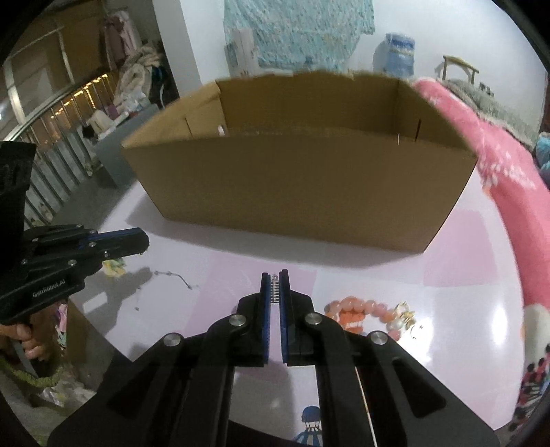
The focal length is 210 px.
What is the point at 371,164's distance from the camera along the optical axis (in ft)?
0.371

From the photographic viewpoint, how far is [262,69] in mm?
1585

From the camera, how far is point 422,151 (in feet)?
0.305

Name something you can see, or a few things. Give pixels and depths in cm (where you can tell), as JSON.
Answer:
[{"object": "worktop", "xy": [464, 275]}, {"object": "box", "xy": [303, 193], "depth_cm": 15.0}, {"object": "thin chain", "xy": [172, 275]}, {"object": "pink bead bracelet", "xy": [358, 309]}]

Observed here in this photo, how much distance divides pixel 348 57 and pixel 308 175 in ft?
6.473

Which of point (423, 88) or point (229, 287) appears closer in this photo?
point (229, 287)

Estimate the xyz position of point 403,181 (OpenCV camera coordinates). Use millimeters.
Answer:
(83, -29, 115)

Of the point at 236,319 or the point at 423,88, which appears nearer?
the point at 236,319

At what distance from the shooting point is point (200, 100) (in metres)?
0.262

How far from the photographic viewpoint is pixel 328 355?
0.061 meters

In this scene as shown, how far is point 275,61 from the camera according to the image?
4.960 feet

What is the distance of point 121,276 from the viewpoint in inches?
7.92

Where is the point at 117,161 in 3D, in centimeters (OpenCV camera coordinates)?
(-107.2, -45.5, 111.7)

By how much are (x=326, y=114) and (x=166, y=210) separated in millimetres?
268

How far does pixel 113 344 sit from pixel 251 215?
20.4 cm

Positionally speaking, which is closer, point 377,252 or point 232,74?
point 377,252

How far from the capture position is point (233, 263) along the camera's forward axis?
0.640 feet

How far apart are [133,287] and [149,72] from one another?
2.010 metres
